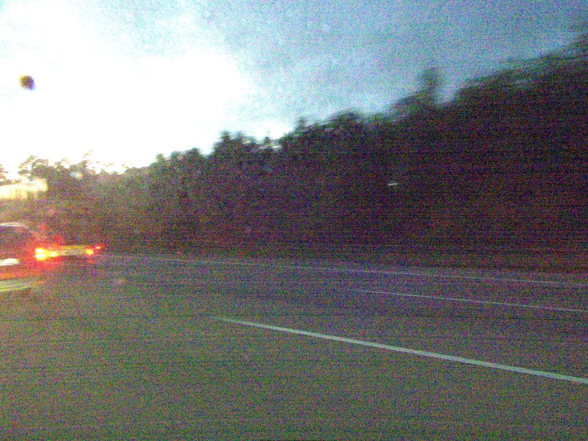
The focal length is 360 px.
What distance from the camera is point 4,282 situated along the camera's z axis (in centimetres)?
622

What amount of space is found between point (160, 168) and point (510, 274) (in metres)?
58.6

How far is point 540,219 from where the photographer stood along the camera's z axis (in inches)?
883

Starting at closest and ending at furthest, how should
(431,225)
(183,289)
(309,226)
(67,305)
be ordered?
(67,305)
(183,289)
(431,225)
(309,226)

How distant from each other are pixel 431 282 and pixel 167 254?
55.8 ft

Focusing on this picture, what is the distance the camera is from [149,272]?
12952 millimetres

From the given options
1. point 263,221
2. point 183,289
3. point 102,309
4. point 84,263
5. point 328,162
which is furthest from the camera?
point 263,221

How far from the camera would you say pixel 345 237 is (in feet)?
112

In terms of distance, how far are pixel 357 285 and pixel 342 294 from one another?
146 cm

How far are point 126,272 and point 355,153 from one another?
2908 cm

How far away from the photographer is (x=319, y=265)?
15125 mm

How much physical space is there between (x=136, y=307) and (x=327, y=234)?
90.6ft

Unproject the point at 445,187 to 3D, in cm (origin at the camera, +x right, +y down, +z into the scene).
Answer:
(1275, -267, 3025)

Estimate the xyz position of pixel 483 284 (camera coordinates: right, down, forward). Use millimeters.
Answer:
(5255, 1703, 9869)

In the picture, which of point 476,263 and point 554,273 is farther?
point 476,263

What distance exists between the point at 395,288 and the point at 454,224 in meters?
18.5

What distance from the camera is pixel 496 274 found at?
1197 cm

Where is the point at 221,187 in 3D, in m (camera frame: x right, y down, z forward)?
(-10.05, -4.34, 50.52)

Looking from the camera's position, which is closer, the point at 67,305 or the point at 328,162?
the point at 67,305

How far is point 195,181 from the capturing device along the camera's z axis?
176 ft

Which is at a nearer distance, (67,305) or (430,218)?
(67,305)

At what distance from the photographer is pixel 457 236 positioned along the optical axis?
24451 millimetres

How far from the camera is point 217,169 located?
5096cm
